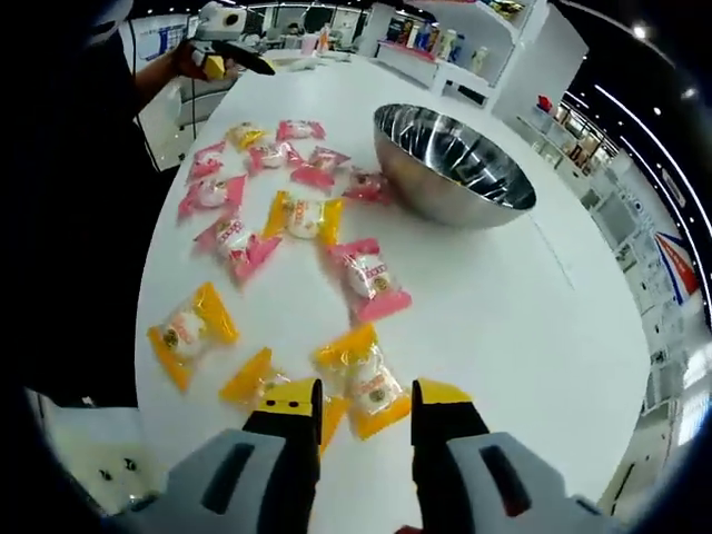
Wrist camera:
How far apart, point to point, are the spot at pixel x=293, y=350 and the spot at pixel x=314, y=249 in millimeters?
91
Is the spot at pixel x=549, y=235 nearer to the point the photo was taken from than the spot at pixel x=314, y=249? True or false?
False.
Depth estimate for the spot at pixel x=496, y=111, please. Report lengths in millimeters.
1872
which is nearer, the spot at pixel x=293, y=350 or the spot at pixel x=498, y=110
spot at pixel x=293, y=350
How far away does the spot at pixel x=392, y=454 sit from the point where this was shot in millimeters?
128
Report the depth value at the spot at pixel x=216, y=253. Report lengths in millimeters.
177
